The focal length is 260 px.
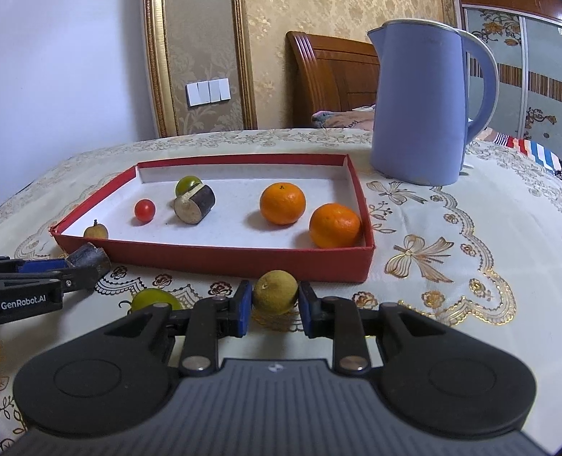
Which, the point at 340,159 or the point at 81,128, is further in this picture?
the point at 81,128

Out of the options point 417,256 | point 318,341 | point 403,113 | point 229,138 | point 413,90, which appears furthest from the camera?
point 229,138

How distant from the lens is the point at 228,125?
103.6 cm

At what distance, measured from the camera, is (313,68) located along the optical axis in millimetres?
1076

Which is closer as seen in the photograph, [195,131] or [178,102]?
[178,102]

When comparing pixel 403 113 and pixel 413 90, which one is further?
pixel 403 113

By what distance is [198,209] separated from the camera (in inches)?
10.22

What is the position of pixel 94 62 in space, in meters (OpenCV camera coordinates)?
(-0.697, -0.619, 0.672)

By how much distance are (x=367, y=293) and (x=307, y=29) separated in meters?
1.374

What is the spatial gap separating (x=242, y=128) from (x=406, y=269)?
3.374 ft

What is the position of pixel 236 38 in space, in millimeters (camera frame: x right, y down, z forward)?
(-174, -767, 878)

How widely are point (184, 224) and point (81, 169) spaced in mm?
491

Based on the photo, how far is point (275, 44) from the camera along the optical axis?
1019 millimetres

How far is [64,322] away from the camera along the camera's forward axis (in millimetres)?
160

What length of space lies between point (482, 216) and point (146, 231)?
39.3cm

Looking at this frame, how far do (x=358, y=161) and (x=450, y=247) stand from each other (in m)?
0.235

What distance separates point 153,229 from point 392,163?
32.4cm

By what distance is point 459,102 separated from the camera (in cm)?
27.8

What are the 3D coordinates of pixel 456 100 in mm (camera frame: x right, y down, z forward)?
(242, -171, 277)

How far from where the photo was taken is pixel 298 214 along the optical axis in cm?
25.1

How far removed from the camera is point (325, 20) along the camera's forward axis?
3.604 ft

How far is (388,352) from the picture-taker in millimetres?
72

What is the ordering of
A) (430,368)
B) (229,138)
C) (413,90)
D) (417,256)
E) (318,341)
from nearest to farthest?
(430,368) → (318,341) → (417,256) → (413,90) → (229,138)
